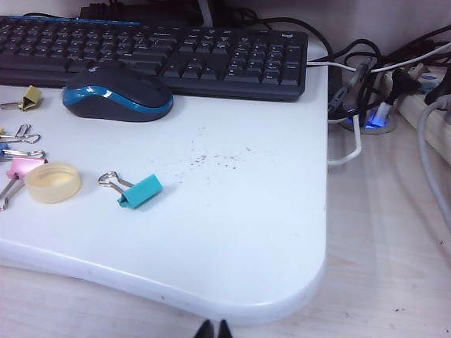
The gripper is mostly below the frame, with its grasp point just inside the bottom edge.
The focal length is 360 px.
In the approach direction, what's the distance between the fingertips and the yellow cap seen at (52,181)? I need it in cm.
The forward offset of the yellow cap seen at (52,181) from the gripper's fingertips along the approach axis is 14.8 centimetres.
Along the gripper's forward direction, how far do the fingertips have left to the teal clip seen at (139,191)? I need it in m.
The forward offset of the teal clip seen at (139,191) from the gripper's fingertips along the approach axis is 0.132 metres.
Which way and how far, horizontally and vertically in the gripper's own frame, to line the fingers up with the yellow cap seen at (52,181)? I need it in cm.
The alignment correction needed for the yellow cap seen at (52,181) in the gripper frame is 13.1 centimetres left and 4.4 centimetres down.
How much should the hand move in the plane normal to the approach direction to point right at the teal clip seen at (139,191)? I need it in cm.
The sideways and vertical offset from the gripper's axis to the teal clip seen at (139,191) is 6.6 centimetres left and 4.1 centimetres down.
